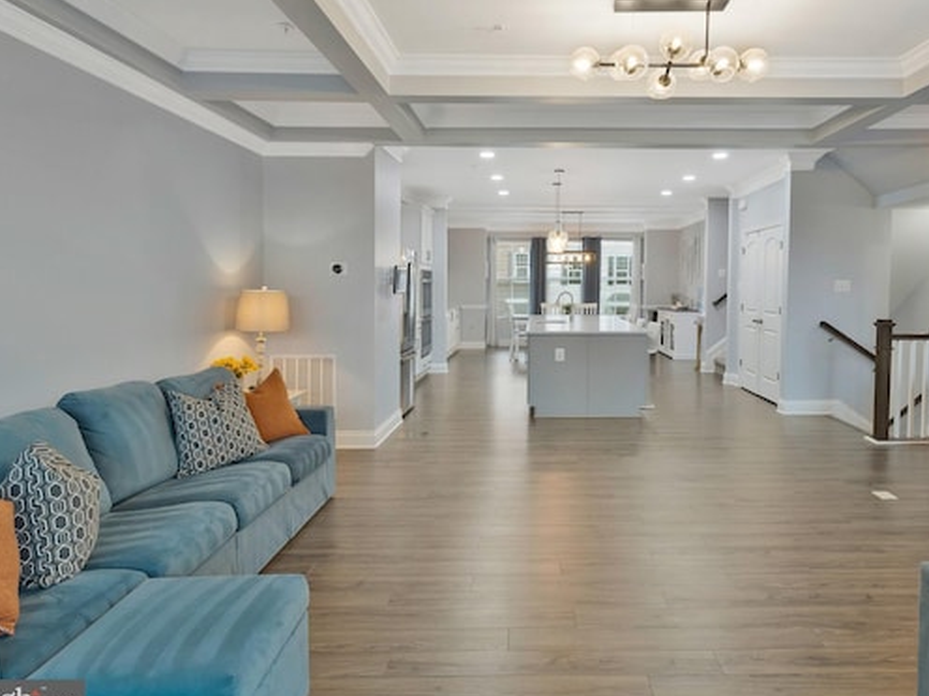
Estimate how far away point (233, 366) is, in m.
4.629
